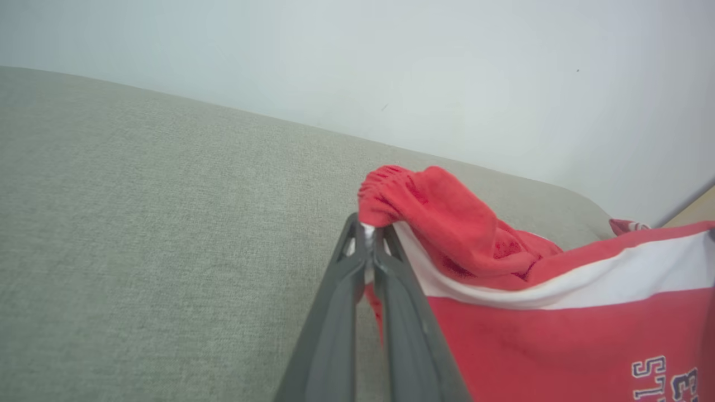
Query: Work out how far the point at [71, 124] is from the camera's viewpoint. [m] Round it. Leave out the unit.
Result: 0.22
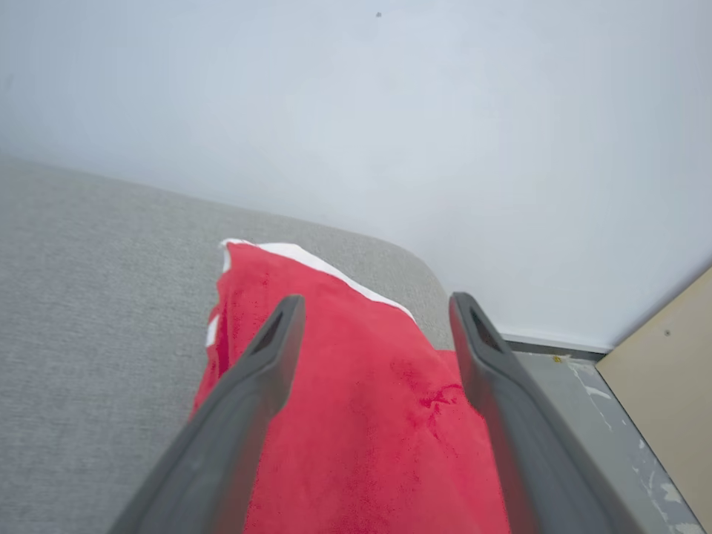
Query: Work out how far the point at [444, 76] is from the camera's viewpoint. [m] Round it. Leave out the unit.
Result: 0.49
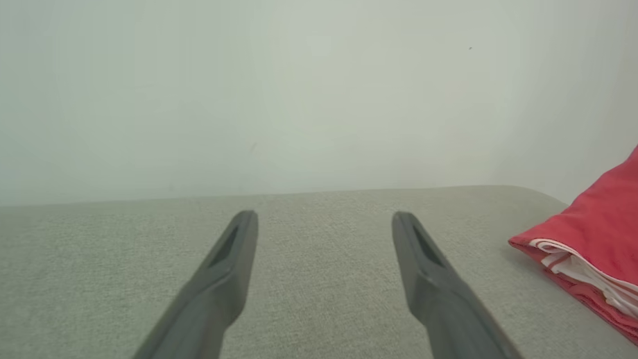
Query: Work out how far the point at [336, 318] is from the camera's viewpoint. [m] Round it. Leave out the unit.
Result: 0.21
